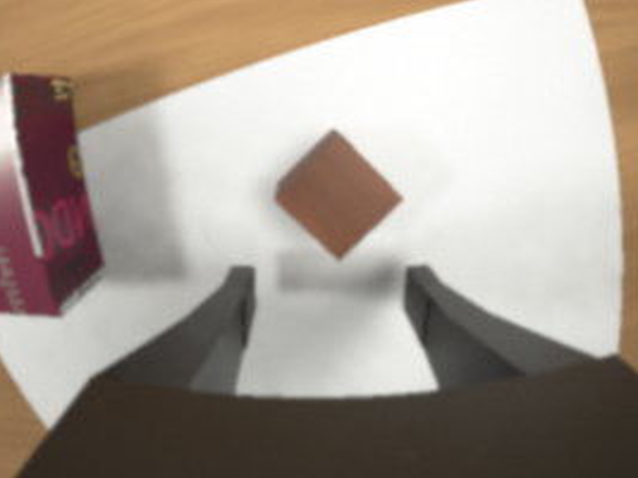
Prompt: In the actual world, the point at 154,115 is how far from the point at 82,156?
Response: around 3.5 cm

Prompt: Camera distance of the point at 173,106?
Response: around 13.0 cm

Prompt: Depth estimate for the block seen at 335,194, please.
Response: around 11.6 cm

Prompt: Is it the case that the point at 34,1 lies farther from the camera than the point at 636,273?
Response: no

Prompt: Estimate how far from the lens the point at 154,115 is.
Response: around 13.1 cm

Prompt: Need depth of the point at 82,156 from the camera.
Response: around 13.4 cm

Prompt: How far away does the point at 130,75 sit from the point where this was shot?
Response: around 12.8 cm

